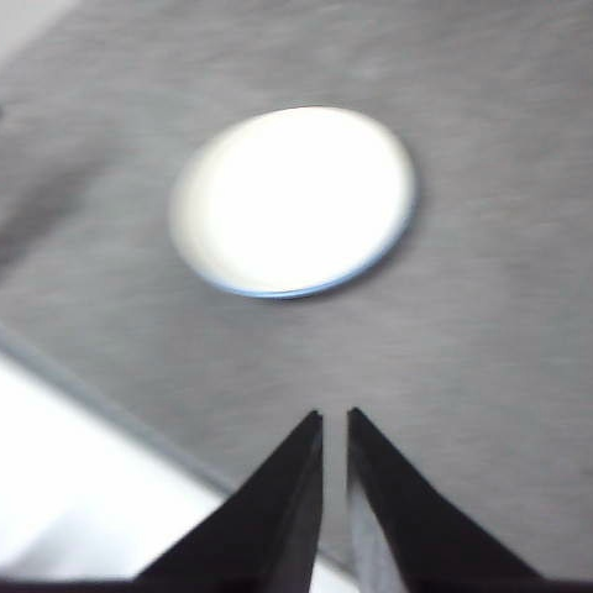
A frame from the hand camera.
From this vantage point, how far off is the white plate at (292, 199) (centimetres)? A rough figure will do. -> Maybe 52 cm.
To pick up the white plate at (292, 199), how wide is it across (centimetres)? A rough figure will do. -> Around 25 cm across.
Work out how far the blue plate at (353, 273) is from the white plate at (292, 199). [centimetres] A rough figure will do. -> 11 cm
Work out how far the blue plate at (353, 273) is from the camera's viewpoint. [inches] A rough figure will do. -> Depth: 18 in.
